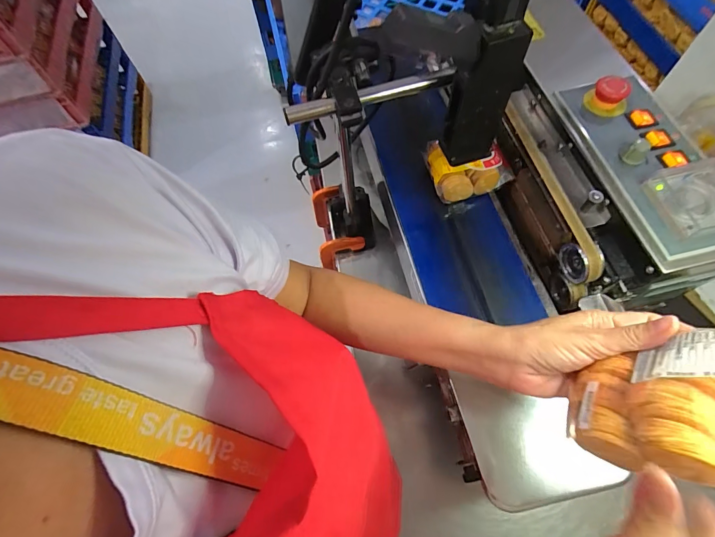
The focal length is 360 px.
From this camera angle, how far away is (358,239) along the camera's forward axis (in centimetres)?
66.5

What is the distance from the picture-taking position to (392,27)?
30.4cm

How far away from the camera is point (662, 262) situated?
1.194 ft

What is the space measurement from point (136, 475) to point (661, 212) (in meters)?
0.49

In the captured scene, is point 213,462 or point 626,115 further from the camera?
point 626,115

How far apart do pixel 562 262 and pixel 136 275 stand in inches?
16.96

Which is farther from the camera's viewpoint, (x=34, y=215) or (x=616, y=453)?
(x=616, y=453)

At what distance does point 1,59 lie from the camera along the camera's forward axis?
1.24m

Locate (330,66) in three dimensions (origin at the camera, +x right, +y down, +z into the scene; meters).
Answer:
(-0.031, -0.229, 0.414)

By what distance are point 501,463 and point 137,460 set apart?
0.44 metres

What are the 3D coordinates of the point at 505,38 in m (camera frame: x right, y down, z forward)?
(0.133, -0.207, 0.328)

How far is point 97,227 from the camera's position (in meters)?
0.18

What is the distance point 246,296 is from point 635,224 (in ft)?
1.32

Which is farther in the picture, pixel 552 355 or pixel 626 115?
pixel 626 115

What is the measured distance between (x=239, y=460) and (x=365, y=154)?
69.0 cm

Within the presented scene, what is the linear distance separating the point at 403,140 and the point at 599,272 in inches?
13.73

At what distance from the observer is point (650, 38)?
1.31 m

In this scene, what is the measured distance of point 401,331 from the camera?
34.4 cm

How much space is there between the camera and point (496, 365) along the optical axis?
30.1 centimetres

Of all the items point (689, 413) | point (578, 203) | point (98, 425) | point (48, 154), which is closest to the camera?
point (98, 425)

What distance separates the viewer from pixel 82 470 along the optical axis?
14.8 centimetres

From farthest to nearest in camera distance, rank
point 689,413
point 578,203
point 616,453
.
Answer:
1. point 578,203
2. point 616,453
3. point 689,413

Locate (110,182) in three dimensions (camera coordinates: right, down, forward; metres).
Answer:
(-0.131, -0.045, 0.193)
